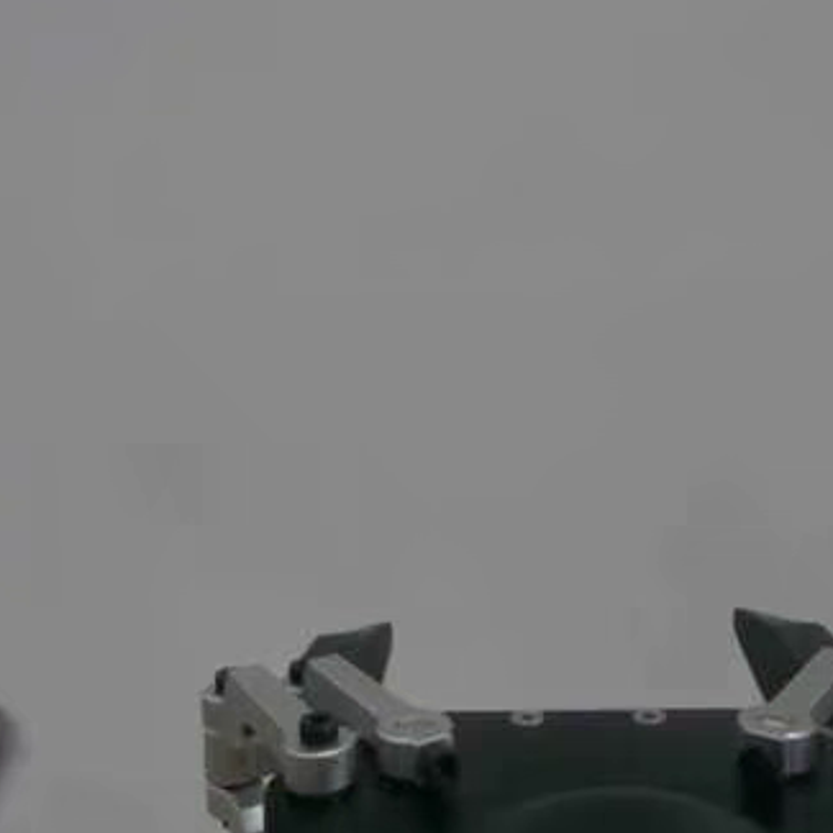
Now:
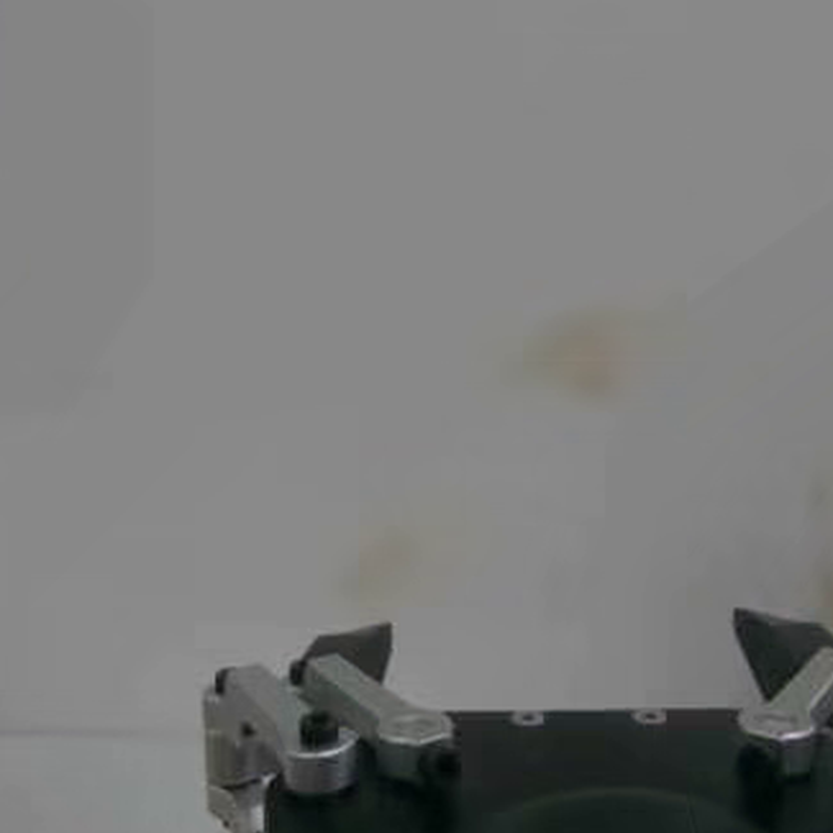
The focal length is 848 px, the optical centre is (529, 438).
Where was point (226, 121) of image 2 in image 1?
[531, 328]
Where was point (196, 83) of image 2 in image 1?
[505, 286]
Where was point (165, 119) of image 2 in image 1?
[468, 321]
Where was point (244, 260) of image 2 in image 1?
[530, 481]
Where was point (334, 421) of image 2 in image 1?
[606, 682]
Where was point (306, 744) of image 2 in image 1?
on the gripper
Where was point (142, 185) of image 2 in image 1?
[435, 390]
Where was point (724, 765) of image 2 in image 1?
on the gripper
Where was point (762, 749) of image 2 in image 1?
on the gripper
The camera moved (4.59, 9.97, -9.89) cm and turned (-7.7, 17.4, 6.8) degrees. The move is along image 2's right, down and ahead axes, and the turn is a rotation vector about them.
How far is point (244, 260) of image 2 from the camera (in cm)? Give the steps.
Same point in image 1: (530, 481)
Lens distortion: small
Corrected for the turn = (530, 481) rotated by (7.7, -17.4, -6.8) degrees = (263, 381)
Disparity in y = 381 - 260 = 121 px
Pixels from centre = 381 - 438 = -57 px
Depth = (focal length × move down - pixels from centre × move ahead) / disparity = (848 × 9.97 - (-57) × (-9.89)) / 121 = (8454.56 - 563.73) / 121 = 7890.83 / 121 = 65.2 cm
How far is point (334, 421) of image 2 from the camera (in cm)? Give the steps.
Same point in image 1: (606, 682)
Lens distortion: small
Corrected for the turn = (606, 682) rotated by (7.7, -17.4, -6.8) degrees = (369, 569)
Disparity in y = 569 - 421 = 148 px
Pixels from centre = 569 - 438 = 131 px
Depth = (focal length × move down - pixels from centre × move ahead) / disparity = (848 × 9.97 - 131 × (-9.89)) / 148 = (8454.56 - (-1295.59)) / 148 = 9750.15 / 148 = 65.9 cm
